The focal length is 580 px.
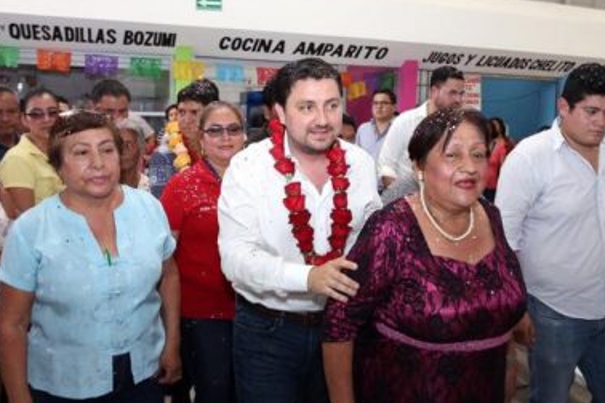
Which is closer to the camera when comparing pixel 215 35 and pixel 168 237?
pixel 168 237

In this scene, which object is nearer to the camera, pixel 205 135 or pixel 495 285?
pixel 495 285

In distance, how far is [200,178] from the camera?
2.35 meters

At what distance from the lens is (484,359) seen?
57.5 inches

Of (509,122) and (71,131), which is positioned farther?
(509,122)

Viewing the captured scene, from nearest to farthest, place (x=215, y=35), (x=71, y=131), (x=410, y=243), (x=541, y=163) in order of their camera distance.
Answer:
(x=410, y=243) → (x=71, y=131) → (x=541, y=163) → (x=215, y=35)

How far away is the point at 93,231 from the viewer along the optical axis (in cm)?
173

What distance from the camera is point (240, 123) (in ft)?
8.23

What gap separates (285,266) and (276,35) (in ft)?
16.4

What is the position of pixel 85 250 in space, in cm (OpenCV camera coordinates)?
(-60, 13, 167)

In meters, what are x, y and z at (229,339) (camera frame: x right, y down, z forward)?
(-0.28, 0.53, 2.30)

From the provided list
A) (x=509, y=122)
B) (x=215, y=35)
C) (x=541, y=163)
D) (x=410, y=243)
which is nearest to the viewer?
(x=410, y=243)

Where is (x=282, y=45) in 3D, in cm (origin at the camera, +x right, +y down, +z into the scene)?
(-21, -169, 627)

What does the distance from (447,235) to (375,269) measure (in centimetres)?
22

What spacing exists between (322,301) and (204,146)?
985 mm

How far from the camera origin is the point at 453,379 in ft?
4.70

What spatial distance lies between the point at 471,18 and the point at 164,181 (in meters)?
4.74

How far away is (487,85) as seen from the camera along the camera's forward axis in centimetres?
843

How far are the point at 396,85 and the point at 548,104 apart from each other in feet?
8.54

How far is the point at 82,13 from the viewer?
5.47 metres

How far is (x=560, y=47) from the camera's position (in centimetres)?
722

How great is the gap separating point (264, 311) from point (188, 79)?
4.73 meters

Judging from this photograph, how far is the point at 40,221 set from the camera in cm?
167
